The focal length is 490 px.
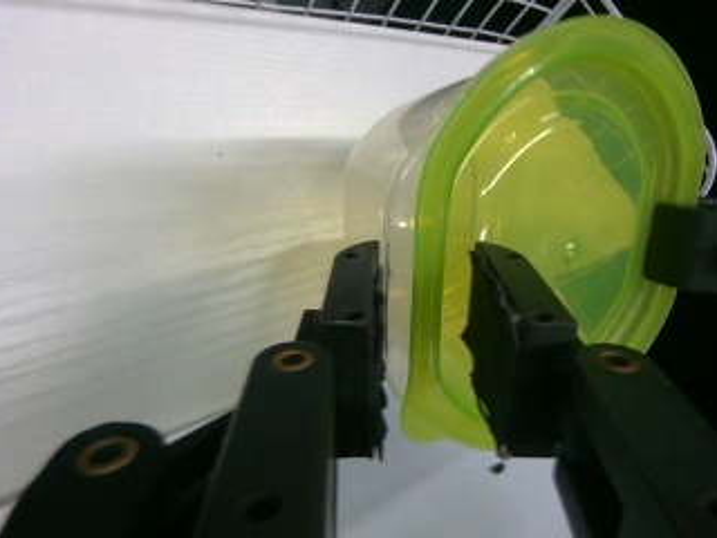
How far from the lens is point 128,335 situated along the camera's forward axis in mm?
280

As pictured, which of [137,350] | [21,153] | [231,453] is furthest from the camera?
[137,350]

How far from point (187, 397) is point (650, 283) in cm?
25.9

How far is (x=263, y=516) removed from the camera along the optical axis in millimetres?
50

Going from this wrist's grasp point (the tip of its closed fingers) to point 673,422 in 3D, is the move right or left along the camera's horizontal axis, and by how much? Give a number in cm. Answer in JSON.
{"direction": "right", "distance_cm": 2.4}

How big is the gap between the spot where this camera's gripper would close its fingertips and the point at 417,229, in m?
0.018

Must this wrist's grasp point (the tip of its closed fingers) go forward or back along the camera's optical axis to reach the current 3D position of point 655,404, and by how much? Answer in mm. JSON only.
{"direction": "back", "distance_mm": 52}

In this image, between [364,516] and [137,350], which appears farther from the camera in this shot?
[364,516]

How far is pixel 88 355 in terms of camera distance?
0.887 feet

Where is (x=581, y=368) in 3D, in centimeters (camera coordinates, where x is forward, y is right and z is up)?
(7.0, 3.3, -1.5)

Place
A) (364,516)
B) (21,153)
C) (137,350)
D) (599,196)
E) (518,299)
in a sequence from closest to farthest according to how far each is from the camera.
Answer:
(518,299) < (599,196) < (21,153) < (137,350) < (364,516)

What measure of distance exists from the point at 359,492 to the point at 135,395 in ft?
0.532

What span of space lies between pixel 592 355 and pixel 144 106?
23.8 cm

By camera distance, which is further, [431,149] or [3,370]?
[3,370]

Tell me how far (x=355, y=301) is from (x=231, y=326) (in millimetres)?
243

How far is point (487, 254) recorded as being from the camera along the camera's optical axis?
0.345ft

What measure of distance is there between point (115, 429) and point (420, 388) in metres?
0.081

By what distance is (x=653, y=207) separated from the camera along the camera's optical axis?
0.146m

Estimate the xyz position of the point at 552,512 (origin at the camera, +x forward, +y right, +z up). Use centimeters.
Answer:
(40.3, 16.5, -20.7)

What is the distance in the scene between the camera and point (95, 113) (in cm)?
23.0

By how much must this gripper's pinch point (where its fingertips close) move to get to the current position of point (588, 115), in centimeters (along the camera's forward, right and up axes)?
(1.2, 4.6, 4.8)

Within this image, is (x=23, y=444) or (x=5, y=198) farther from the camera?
(x=23, y=444)

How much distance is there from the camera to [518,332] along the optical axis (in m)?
0.077

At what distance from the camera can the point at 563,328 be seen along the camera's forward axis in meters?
0.075

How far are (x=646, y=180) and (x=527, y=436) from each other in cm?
10.1

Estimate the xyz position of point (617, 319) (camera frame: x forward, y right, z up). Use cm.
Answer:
(15.9, 8.7, -1.7)

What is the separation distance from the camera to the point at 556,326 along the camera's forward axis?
75mm
